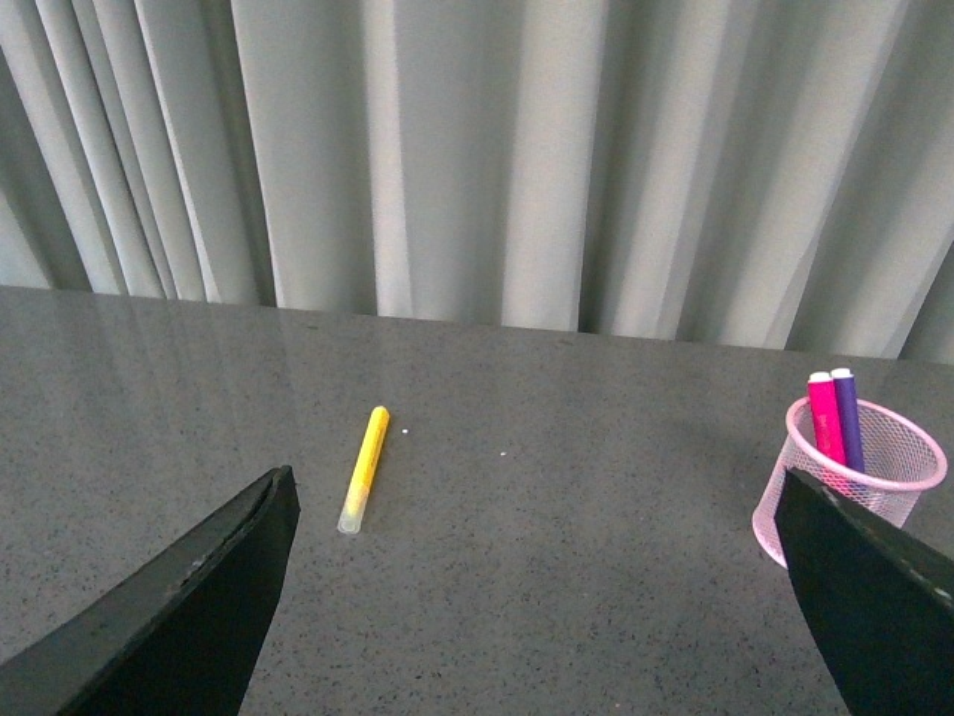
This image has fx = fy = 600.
Forward gap along the tool axis between gripper tips and the yellow marker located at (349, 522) (mm)? Return JSON.
=> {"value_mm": 229}
Along the gripper's axis, how far is the pink pen ahead of the jaws (mm)? Return JSON.
=> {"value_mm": 239}
Which way should you move, and how far in each direction, so you point directly at the yellow marker (mm)? Return JSON. Positive means right and up.
=> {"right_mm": -98, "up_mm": -234}
Say whether the arm needs to shift left or right to align with the pink pen. Return JSON.
=> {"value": "right"}
